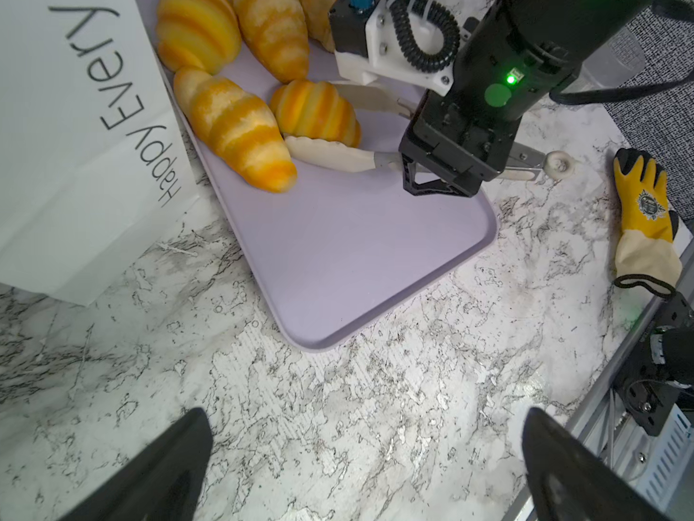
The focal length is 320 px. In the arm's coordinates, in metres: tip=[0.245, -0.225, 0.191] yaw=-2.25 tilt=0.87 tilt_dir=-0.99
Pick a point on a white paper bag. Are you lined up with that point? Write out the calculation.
White paper bag: at (16, 122)
Going straight down, the gripper lands at: (281, 390)
Gap right in the picture ≈ -0.120 m
Gap up in the picture ≈ 0.093 m
Picture right, in the arm's axes = (cos(yaw), sin(yaw)) = (cos(-2.25), sin(-2.25)) = (-0.628, -0.778)
Picture up, in the arm's axes = (-sin(yaw), cos(yaw)) = (0.778, -0.628)
Move = gap right · picture right + gap up · picture up = -0.120 · (-0.628, -0.778) + 0.093 · (0.778, -0.628) = (0.148, 0.035) m
New position = tip + move = (0.245, -0.225) + (0.148, 0.035) = (0.393, -0.190) m
Length of the move = √(0.148² + 0.035²) = 0.152 m
Lined up (within 0.02 m)? 0.152 ≥ 0.02, so no
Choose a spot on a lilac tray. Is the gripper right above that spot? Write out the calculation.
Lilac tray: at (363, 256)
Going straight down, the gripper lands at: (281, 390)
Gap right in the picture ≈ 0.069 m
Gap up in the picture ≈ 0.110 m
Picture right, in the arm's axes = (cos(yaw), sin(yaw)) = (cos(-2.25), sin(-2.25)) = (-0.628, -0.778)
Picture up, in the arm's axes = (-sin(yaw), cos(yaw)) = (0.778, -0.628)
Move = gap right · picture right + gap up · picture up = 0.069 · (-0.628, -0.778) + 0.110 · (0.778, -0.628) = (0.042, -0.123) m
New position = tip + move = (0.245, -0.225) + (0.042, -0.123) = (0.287, -0.348) m
Length of the move = √(0.042² + (-0.123)²) = 0.130 m
Lined up (within 0.02 m)? 0.130 ≥ 0.02, so no
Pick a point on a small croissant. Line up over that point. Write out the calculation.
Small croissant: at (315, 113)
Going straight down, the gripper lands at: (281, 390)
Gap right in the picture ≈ 0.007 m
Gap up in the picture ≈ 0.219 m
Picture right, in the arm's axes = (cos(yaw), sin(yaw)) = (cos(-2.25), sin(-2.25)) = (-0.628, -0.778)
Picture up, in the arm's axes = (-sin(yaw), cos(yaw)) = (0.778, -0.628)
Move = gap right · picture right + gap up · picture up = 0.007 · (-0.628, -0.778) + 0.219 · (0.778, -0.628) = (0.166, -0.143) m
New position = tip + move = (0.245, -0.225) + (0.166, -0.143) = (0.411, -0.368) m
Length of the move = √(0.166² + (-0.143)²) = 0.219 m
Lined up before moving (within 0.02 m)? 0.219 ≥ 0.02, so no
